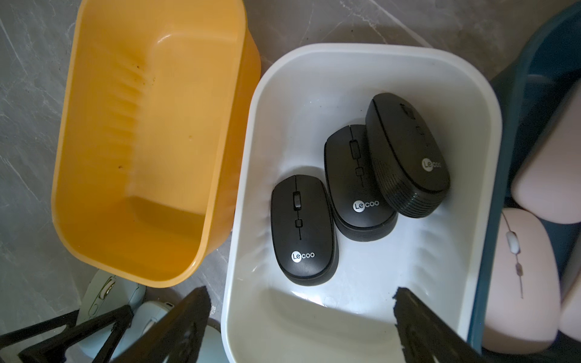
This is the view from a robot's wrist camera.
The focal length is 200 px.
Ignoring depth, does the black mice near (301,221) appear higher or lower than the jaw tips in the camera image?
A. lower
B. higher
B
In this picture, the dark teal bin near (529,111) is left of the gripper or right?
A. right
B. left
A
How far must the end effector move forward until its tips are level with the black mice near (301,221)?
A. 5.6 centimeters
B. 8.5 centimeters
B
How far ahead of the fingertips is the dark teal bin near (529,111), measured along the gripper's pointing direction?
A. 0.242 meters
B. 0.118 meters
B
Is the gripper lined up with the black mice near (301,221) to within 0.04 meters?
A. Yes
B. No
A
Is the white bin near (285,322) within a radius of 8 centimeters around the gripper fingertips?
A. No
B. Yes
A
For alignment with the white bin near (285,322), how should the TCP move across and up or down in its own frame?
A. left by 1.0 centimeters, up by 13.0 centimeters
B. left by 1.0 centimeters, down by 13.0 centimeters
B
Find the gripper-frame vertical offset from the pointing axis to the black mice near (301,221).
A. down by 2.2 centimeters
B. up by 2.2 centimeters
A
